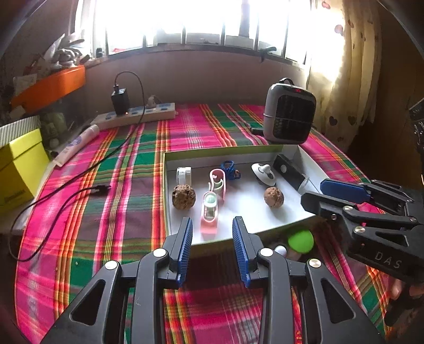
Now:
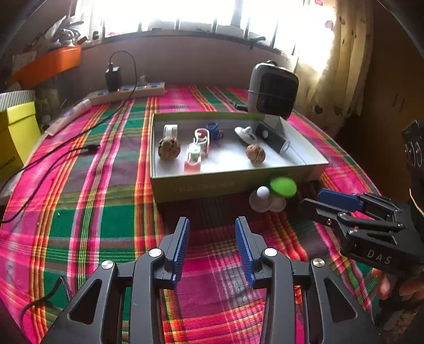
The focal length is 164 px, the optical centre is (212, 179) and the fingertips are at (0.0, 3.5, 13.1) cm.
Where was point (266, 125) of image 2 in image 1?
[284, 158]
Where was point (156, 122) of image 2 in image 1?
[168, 161]
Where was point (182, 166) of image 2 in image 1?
[199, 221]
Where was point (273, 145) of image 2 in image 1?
[291, 180]
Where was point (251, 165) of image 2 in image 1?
[269, 213]
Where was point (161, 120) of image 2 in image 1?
[173, 158]
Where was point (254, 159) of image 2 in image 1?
[273, 205]
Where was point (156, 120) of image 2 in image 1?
[168, 158]
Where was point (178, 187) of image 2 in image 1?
[195, 251]
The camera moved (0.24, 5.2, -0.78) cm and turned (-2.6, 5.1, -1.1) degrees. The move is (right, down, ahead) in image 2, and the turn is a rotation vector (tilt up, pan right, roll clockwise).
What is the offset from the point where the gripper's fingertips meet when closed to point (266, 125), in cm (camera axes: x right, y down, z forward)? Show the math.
Same point in image 1: (284, 158)
Lens distortion: too large to triangulate
Depth by eye ≈ 26.4 cm
Right of the camera ≈ 9.4 cm
Down from the camera ≈ -9.5 cm
Offset = (right, down, depth) − fingertips = (9.4, -9.5, 26.4) − (0.0, 3.5, 13.1) = (9.4, -13.0, 13.3) cm
Would the fingertips close on that exact spot? no
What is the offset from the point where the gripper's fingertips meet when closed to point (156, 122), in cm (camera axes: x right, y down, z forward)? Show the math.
Same point in image 1: (168, 161)
Lens distortion: too large to triangulate
Depth by eye ≈ 23.8 cm
Right of the camera ≈ -8.8 cm
Down from the camera ≈ -9.1 cm
Offset = (right, down, depth) − fingertips = (-8.8, -9.1, 23.8) − (0.0, 3.5, 13.1) = (-8.8, -12.6, 10.7) cm
Would the fingertips close on that exact spot? no
